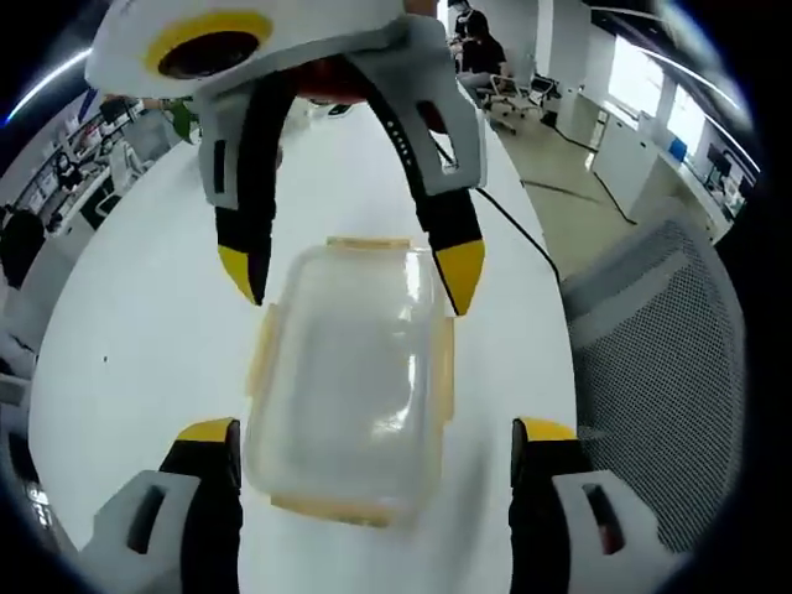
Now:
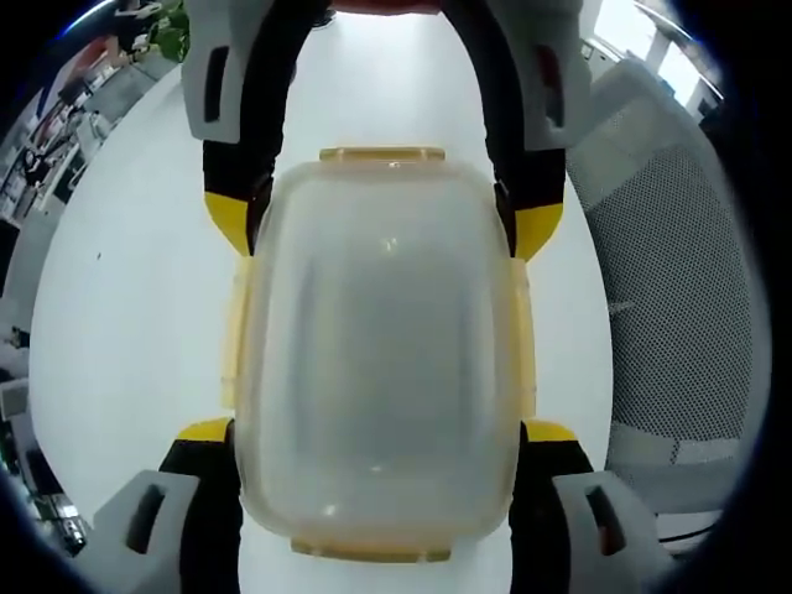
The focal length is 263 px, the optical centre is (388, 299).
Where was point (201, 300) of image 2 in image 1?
hidden
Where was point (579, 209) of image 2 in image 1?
[572, 415]
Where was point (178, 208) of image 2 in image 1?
[179, 359]
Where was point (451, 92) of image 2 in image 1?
hidden
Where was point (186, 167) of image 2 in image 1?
[185, 305]
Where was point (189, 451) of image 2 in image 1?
on the gripper
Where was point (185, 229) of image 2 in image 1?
[185, 390]
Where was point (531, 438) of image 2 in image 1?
on the gripper
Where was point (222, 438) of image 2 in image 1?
on the gripper
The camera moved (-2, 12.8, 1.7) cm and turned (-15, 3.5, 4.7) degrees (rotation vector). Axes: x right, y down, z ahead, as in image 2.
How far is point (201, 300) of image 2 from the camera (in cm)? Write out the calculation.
Match in image 1: hidden, so can't triangulate
Estimated depth ≈ 17.0 cm
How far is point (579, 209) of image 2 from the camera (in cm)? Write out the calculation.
Match in image 1: (572, 415)
Lens distortion: too large to triangulate
Estimated depth ≈ 19.2 cm
